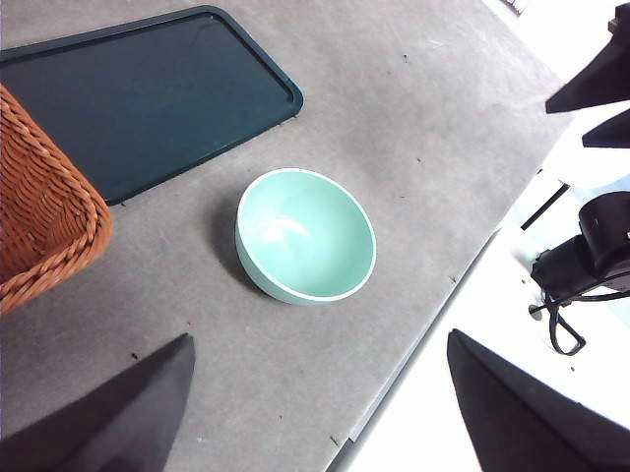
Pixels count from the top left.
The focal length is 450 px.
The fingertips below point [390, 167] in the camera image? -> Yes.
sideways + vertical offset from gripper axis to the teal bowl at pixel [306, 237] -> Left: 1.6 cm / down: 7.6 cm.
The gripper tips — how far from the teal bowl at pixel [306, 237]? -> ~29.7 cm.
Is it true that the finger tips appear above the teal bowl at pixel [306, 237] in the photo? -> No.
